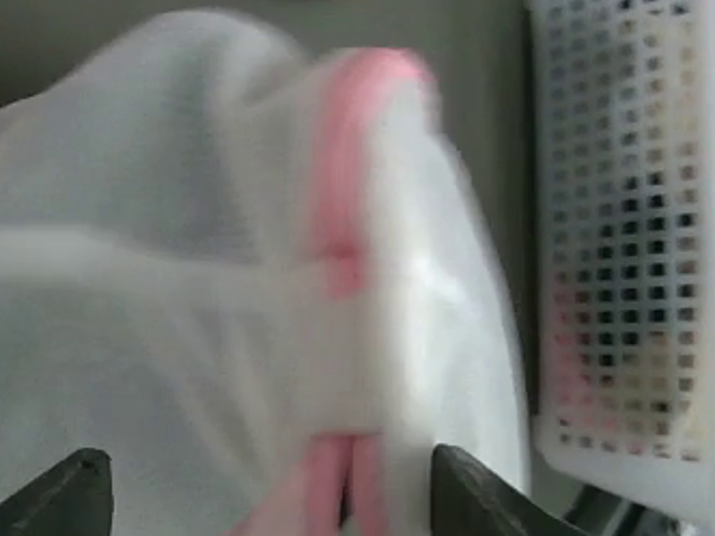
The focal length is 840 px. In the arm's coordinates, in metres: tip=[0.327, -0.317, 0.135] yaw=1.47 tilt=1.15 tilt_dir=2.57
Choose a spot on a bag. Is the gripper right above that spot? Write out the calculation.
Bag: at (188, 382)
Where the gripper would land: (188, 462)
Offset right in the image ≈ 0.000 m
Offset up in the image ≈ 0.015 m
Image right, in the arm's axes = (cos(yaw), sin(yaw)) = (cos(1.47), sin(1.47)) = (0.101, 0.995)
Image up, in the arm's axes = (-sin(yaw), cos(yaw)) = (-0.995, 0.101)
Move = offset right × image right + offset up × image up = 0.000 × (0.101, 0.995) + 0.015 × (-0.995, 0.101) = (-0.015, 0.002) m
Goal = tip + move = (0.327, -0.317) + (-0.015, 0.002) = (0.312, -0.315) m
Distance to move = √((-0.015)² + 0.002²) = 0.015 m
Lined up (within 0.02 m)? 0.015 < 0.02, so yes
